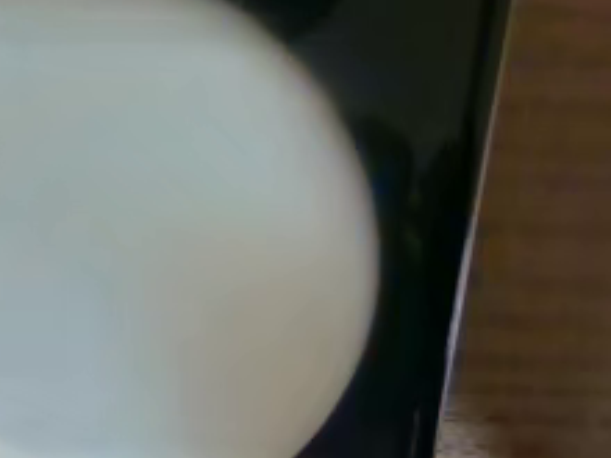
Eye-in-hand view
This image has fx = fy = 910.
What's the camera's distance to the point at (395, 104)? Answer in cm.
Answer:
7.6 cm
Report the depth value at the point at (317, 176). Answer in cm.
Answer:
7.3 cm
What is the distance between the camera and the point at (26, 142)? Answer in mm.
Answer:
67 mm
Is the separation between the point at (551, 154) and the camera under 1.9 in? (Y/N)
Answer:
N
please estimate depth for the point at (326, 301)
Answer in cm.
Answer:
7.8 cm
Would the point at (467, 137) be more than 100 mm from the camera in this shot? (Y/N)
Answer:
N
